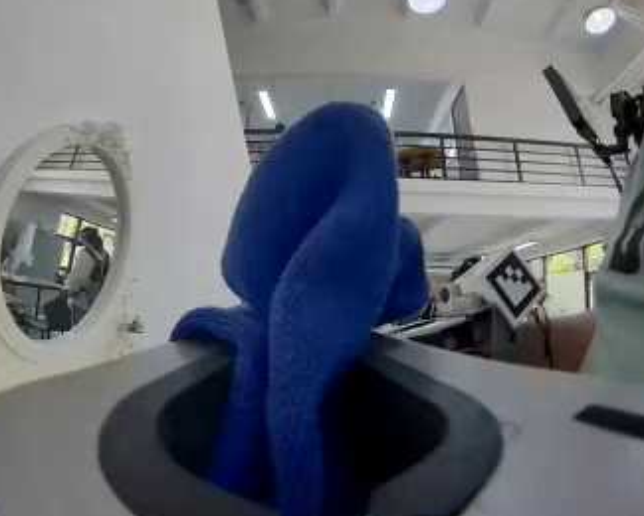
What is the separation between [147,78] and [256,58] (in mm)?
5128

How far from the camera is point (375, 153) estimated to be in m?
0.095

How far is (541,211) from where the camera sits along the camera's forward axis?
398.9cm

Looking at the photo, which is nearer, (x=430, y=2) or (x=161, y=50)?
(x=161, y=50)

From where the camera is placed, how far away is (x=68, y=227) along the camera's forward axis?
696mm

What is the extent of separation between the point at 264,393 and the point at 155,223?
117.4 cm

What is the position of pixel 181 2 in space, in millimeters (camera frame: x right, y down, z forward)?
(-612, -1084, 898)

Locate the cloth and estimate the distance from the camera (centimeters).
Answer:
[318,288], 9.1 centimeters

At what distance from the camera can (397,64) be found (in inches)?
184.13

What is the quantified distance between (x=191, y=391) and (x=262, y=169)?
2.89 inches

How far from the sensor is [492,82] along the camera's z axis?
462.8 cm

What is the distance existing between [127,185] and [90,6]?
0.580 meters

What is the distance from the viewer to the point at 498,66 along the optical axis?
452.8 cm

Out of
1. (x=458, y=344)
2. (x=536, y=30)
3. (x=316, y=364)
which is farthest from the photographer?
(x=536, y=30)

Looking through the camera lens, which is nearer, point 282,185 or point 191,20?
point 282,185

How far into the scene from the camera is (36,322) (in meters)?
0.620

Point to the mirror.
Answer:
(56,247)

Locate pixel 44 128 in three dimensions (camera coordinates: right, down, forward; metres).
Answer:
(-0.676, -0.275, 0.499)

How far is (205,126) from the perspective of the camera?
1.387 metres
